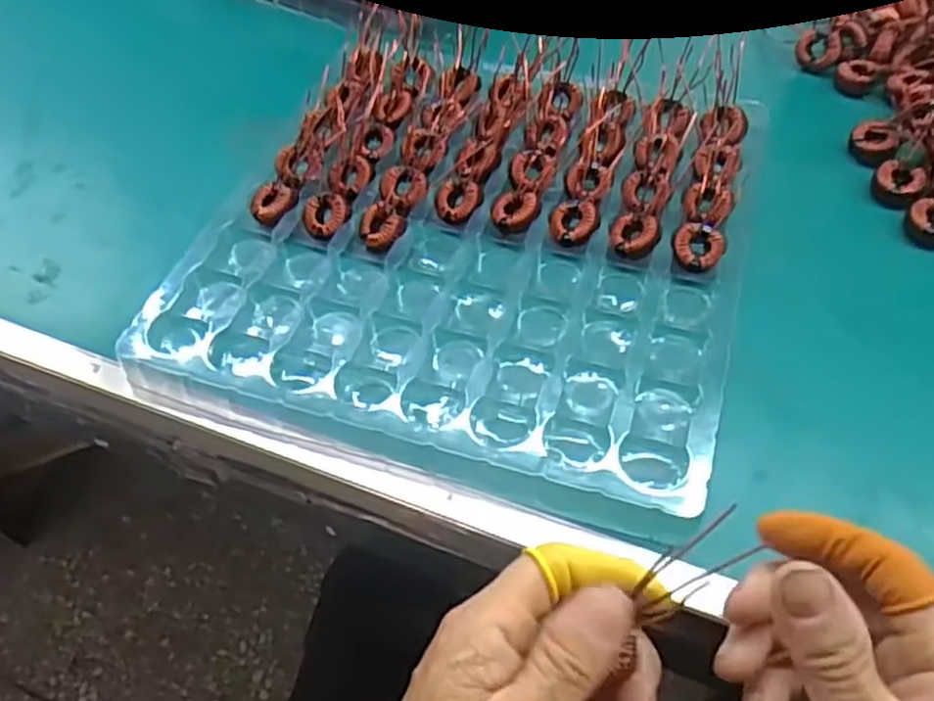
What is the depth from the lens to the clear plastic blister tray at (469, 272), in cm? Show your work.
Opposite edges: (115, 345), (729, 345)
Real size parallel to the image plane ≈ 34.1 cm
Size in the image = 729 - 115 = 614 px
Focal length ≈ 750 px
Distance from the camera = focal length × real size / size in the image = 750 × 34.1 / 614 = 41.7 cm
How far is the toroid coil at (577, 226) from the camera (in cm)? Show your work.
Opposite edges: (548, 223), (600, 223)
Real size parallel to the image plane ≈ 2.9 cm
Size in the image = 600 - 548 = 52 px
Distance from the camera = focal length × real size / size in the image = 750 × 2.9 / 52 = 41.8 cm
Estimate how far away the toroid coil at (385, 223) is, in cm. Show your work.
Opposite edges: (397, 207), (365, 246)
Real size parallel to the image plane ≈ 2.9 cm
Size in the image = √((397 - 365)² + (246 - 207)²) = 50 px
Distance from the camera = focal length × real size / size in the image = 750 × 2.9 / 50 = 43.5 cm
